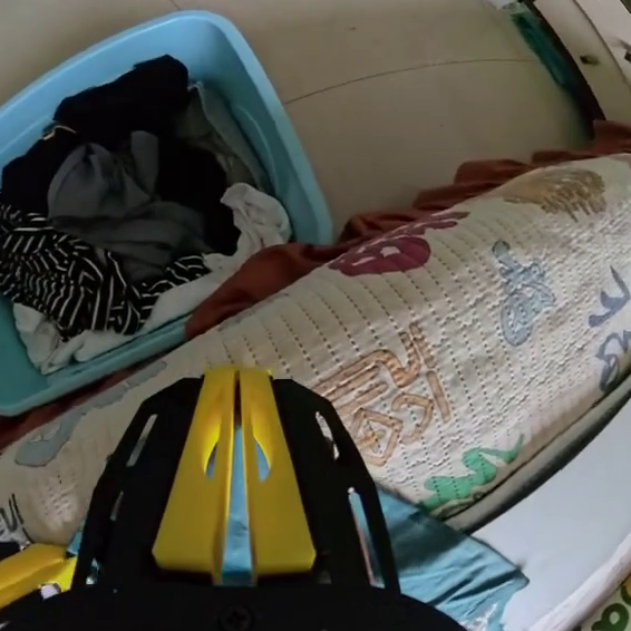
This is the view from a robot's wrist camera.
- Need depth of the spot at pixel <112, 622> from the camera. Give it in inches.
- approximately 1.0 in
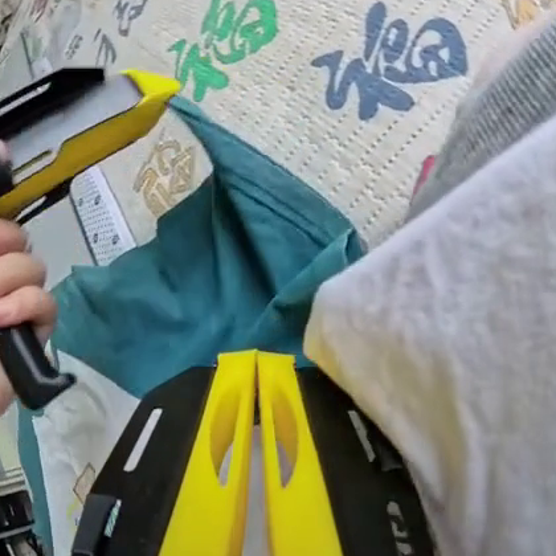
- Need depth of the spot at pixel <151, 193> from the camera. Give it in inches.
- approximately 15.1 in
